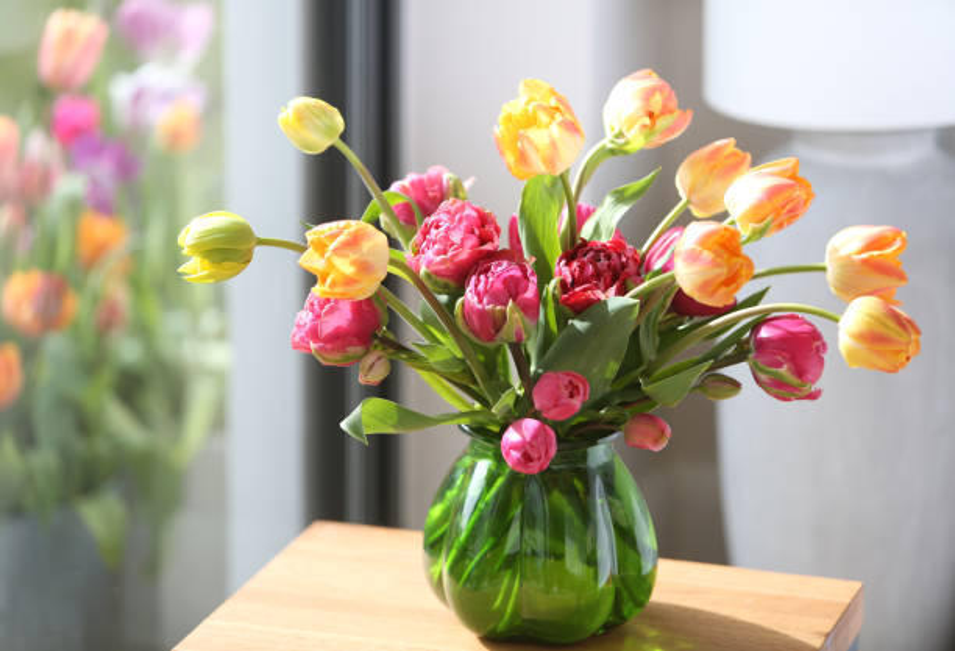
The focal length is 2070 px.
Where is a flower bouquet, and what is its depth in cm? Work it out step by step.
Position in the image: (567, 339)
Endpoints: (186, 277), (904, 277)
Apparent span = 904 - 186 = 718 px
Real span ≈ 48.1 cm
Depth = focal length × real span / apparent span = 2070 × 48.1 / 718 = 138.7 cm
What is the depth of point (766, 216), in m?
1.303
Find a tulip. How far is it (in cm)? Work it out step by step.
Position in the image: (539, 131)
Endpoints: (536, 80), (540, 174)
Apparent span = √((540 - 536)² + (174 - 80)²) = 94 px
Real span ≈ 6.0 cm
Depth = focal length × real span / apparent span = 2070 × 6.0 / 94 = 132.1 cm
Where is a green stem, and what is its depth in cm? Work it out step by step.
Position in the image: (445, 322)
Endpoints: (394, 256), (492, 400)
Apparent span = √((492 - 394)² + (400 - 256)²) = 174 px
Real span ≈ 11.5 cm
Depth = focal length × real span / apparent span = 2070 × 11.5 / 174 = 136.8 cm
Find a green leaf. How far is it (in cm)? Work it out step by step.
Position in the image: (401, 419)
Endpoints: (342, 420), (495, 419)
Apparent span = √((495 - 342)² + (420 - 419)²) = 153 px
Real span ≈ 10.4 cm
Depth = focal length × real span / apparent span = 2070 × 10.4 / 153 = 140.7 cm
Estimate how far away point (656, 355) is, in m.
1.422
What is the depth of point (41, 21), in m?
1.726
